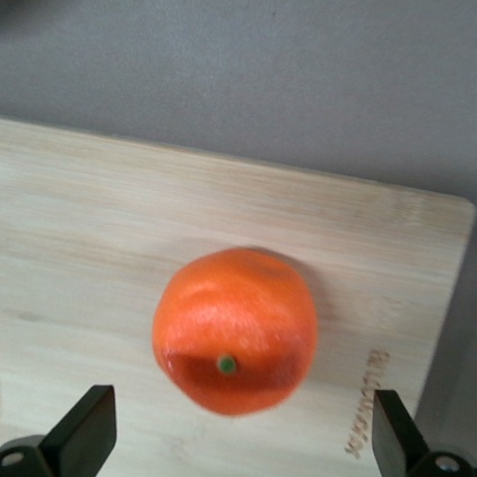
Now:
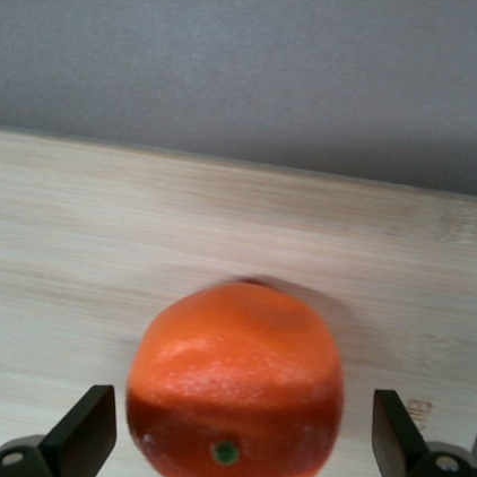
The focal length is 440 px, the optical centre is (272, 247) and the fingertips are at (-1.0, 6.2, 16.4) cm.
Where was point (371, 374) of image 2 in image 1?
[341, 328]
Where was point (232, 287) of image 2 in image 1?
[235, 251]
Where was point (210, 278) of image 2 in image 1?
[218, 248]
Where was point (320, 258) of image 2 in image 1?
[303, 234]
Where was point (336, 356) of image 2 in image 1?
[312, 305]
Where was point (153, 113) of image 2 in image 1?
[177, 119]
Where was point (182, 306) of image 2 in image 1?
[198, 262]
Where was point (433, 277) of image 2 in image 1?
[389, 251]
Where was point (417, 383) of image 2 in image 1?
[377, 337]
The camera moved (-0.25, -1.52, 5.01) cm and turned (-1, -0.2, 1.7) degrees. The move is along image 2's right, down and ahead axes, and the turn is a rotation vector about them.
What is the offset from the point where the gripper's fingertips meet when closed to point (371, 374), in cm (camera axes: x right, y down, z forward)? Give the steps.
In image 1: (341, 328)
Lens distortion: small
Without the rotation = (341, 328) rotated by (1, 0.2, -1.7) degrees = (345, 318)
Disparity in y = 318 − 374 = -56 px
Pixels from centre = 318 − 247 = 71 px
Depth = (focal length × move down − pixels from centre × move ahead) ÷ disparity = (440 × (-1.52) − 71 × 5.01) ÷ (-56) = (-668.8 − 355.71) ÷ (-56) = -1024.51 ÷ (-56) = 18.3 cm
Right of the camera = (x − centre x) × depth ÷ focal length = (371 − 272) × 18.3 ÷ 440 = 4.1 cm
Down from the camera = (y − centre y) × depth ÷ focal length = (374 − 247) × 18.3 ÷ 440 = 5.3 cm
Offset = (right, down, depth) − fingertips = (4.1, 5.3, 18.3) − (-1.0, 6.2, 16.4) = (5.1, -0.9, 1.9) cm
If I closed now, would that point be between the fingertips? no
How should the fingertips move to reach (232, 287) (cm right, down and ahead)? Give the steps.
In image 1: (235, 251)
Lens distortion: small
Without the rotation = (235, 251) rotated by (1, 0.2, -1.7) degrees = (237, 244)
Disparity in y = 244 − 287 = -43 px
Pixels from centre = 244 − 247 = -3 px
Depth = (focal length × move down − pixels from centre × move ahead) ÷ disparity = (440 × (-1.52) − (-3) × 5.01) ÷ (-43) = (-668.8 − (-15.03)) ÷ (-43) = -653.77 ÷ (-43) = 15.2 cm
Right of the camera = (x − centre x) × depth ÷ focal length = (232 − 272) × 15.2 ÷ 440 = -1.4 cm
Down from the camera = (y − centre y) × depth ÷ focal length = (287 − 247) × 15.2 ÷ 440 = 1.4 cm
Offset = (right, down, depth) − fingertips = (-1.4, 1.4, 15.2) − (-1.0, 6.2, 16.4) = (-0.4, -4.8, -1.2) cm
If I closed now, would that point be between the fingertips? no
